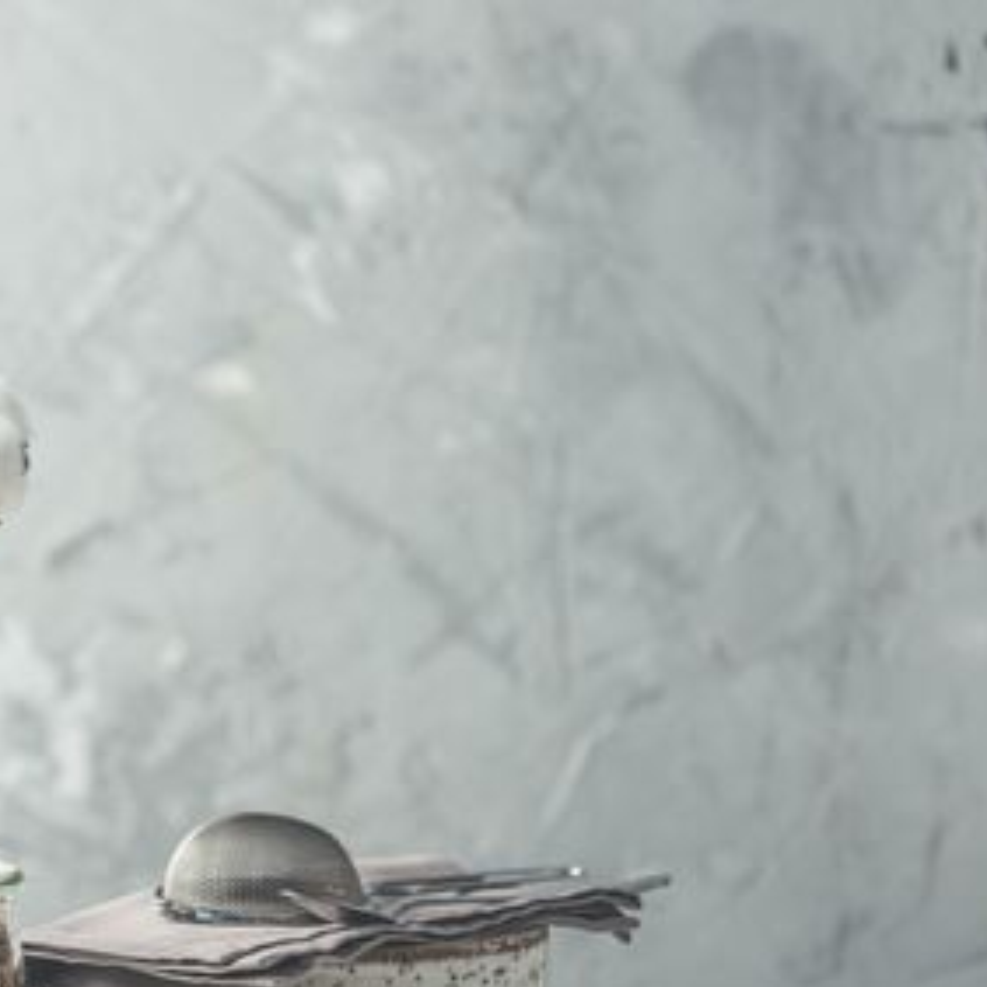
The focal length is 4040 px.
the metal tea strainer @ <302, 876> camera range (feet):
4.1
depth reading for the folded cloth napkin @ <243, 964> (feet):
4.0
